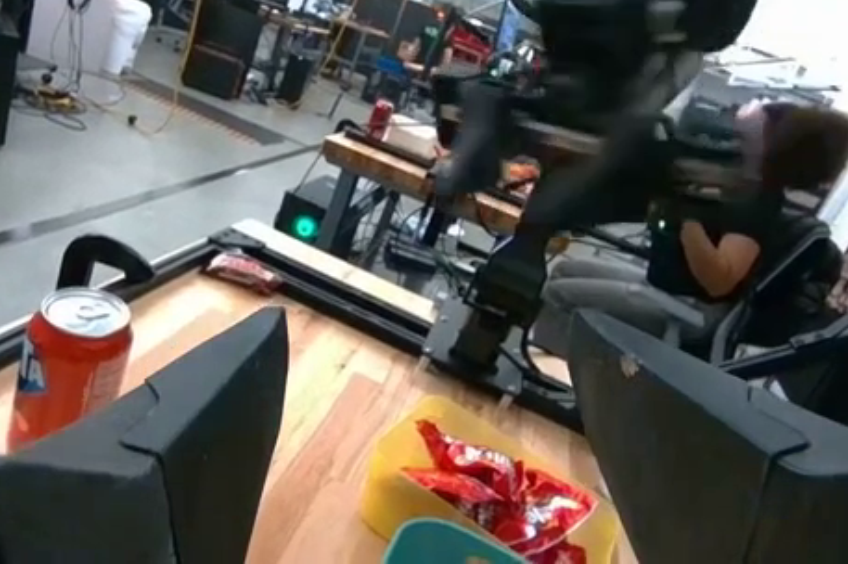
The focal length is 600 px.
If the robot's rightward approach in the camera view was meant to end in line with the red can at (77, 342), which error did it make, stopped short or overshot? Return JSON.
Answer: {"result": "overshot"}
To extend this photo's scene beyond the red can at (77, 342), continuing away from the gripper, should I add canvas on the left or right edge? Return JSON.
Answer: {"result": "left"}
